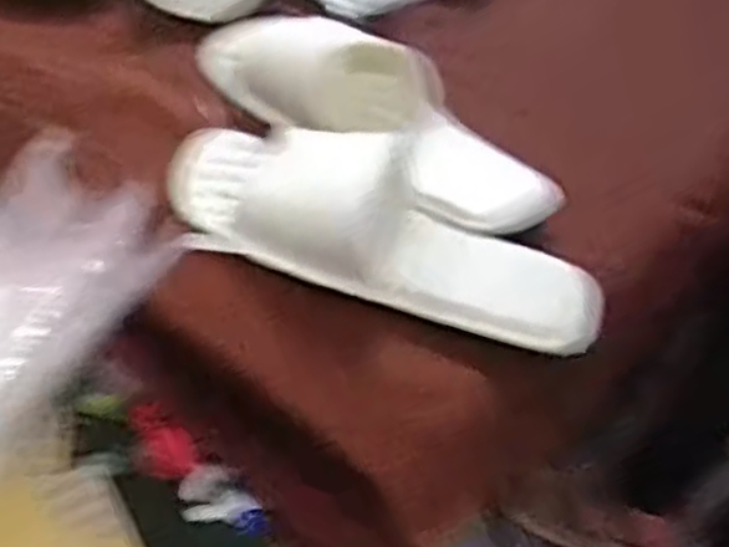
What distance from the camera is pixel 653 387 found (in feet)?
4.594

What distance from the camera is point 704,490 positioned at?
140.5cm

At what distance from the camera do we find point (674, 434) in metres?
1.413

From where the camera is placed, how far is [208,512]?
51.7cm

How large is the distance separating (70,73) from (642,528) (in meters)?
1.004

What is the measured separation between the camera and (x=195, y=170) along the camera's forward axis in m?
0.564

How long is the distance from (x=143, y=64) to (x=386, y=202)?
0.224m

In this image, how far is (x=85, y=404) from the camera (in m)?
0.556

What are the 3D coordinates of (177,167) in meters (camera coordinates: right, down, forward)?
(-0.121, -0.067, 0.565)

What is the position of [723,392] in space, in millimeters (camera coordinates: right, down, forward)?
(484, 170, 1292)

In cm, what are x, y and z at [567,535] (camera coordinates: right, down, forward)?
(28.8, 38.2, 129.8)

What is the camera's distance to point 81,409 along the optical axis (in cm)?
55.5

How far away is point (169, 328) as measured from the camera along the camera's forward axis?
20.09 inches

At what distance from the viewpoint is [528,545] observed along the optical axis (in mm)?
1292

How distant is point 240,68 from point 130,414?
0.258m
